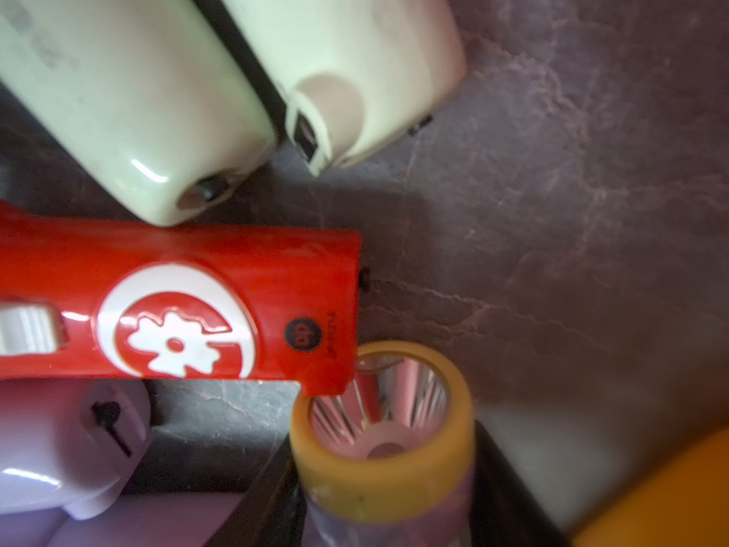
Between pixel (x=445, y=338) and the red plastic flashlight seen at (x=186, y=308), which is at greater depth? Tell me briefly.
Looks like pixel (x=445, y=338).
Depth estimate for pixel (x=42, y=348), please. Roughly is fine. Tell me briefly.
It's 7 cm away.
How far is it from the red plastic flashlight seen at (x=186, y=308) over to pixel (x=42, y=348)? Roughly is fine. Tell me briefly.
Close to 3 cm.
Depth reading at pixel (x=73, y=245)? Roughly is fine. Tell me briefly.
About 7 cm.
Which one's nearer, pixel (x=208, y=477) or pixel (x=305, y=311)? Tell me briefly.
Pixel (x=305, y=311) is in front.
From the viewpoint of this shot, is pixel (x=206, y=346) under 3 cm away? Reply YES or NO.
NO.
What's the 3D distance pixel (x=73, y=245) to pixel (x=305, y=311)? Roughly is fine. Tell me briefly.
Looks like 5 cm.
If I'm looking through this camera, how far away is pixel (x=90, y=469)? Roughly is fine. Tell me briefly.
Close to 9 cm.
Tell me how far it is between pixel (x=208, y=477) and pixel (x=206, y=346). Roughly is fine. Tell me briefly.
approx 8 cm
